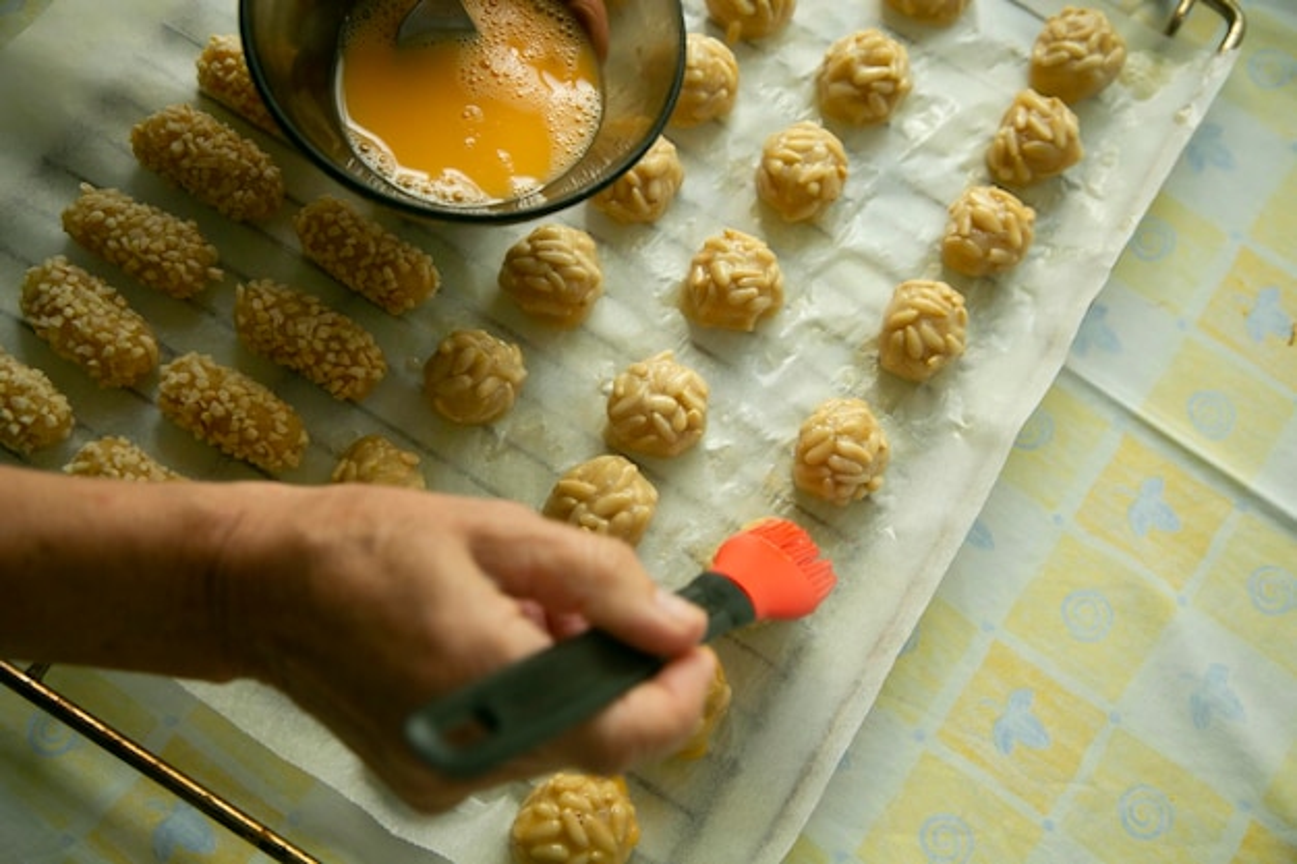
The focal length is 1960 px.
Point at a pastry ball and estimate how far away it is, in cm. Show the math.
Position in the image: (606, 498)
Endpoints: (550, 492), (655, 504)
Apparent size = √((655 − 550)² + (504 − 492)²) = 106 px
True size ≈ 3.7 cm
Depth = focal length × true size / apparent size = 1960 × 3.7 / 106 = 68.4 cm
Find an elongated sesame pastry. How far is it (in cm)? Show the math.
Position in the image: (141, 241)
Endpoints: (69, 206), (218, 280)
Apparent size = √((218 − 69)² + (280 − 206)²) = 166 px
True size ≈ 6.0 cm
Depth = focal length × true size / apparent size = 1960 × 6.0 / 166 = 70.8 cm
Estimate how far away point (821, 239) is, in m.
0.762
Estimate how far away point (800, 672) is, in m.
0.694
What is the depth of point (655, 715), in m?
0.497
